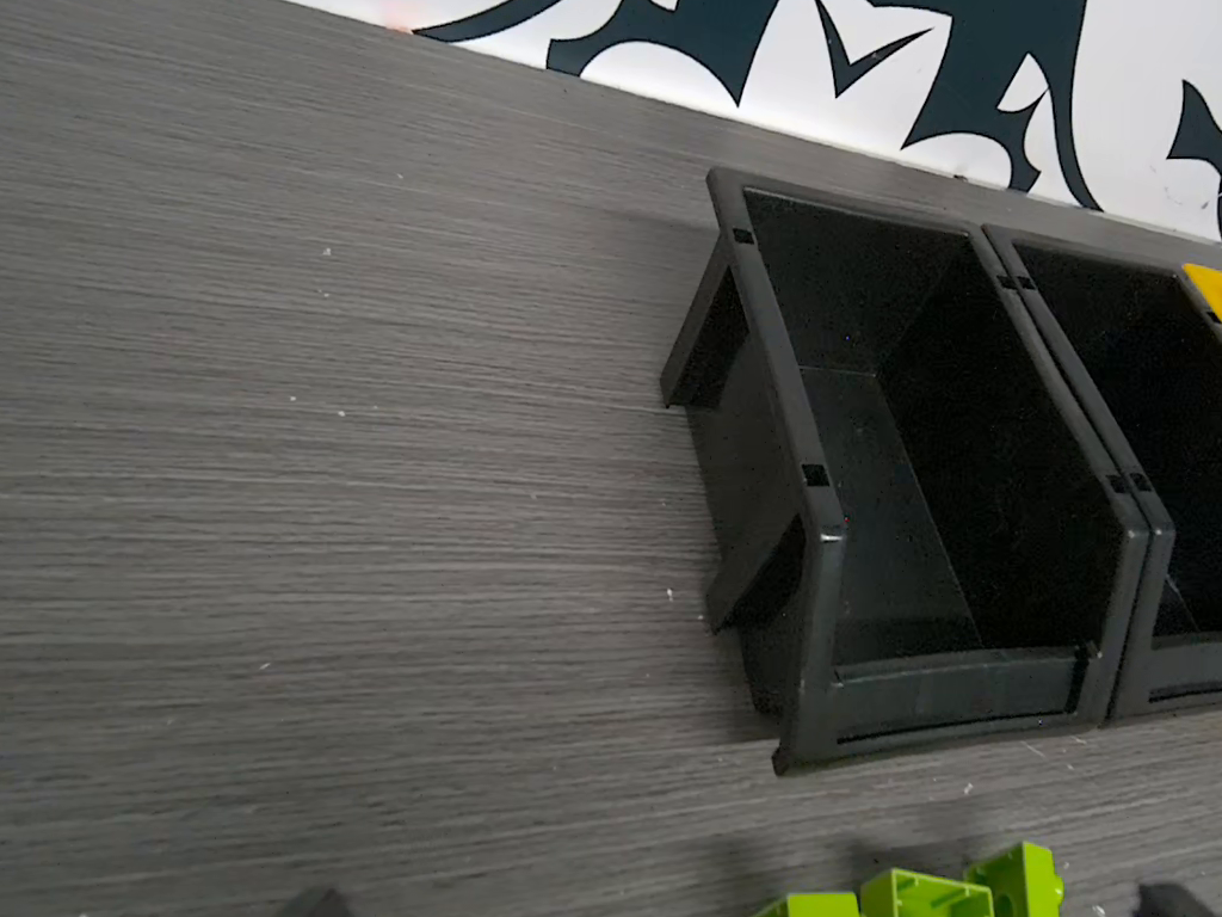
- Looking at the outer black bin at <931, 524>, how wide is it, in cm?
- About 13.1 centimeters.
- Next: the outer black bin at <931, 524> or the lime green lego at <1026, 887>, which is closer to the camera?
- The lime green lego, by the look of it.
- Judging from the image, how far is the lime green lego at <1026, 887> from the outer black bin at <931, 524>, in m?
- 0.142 meters or so.
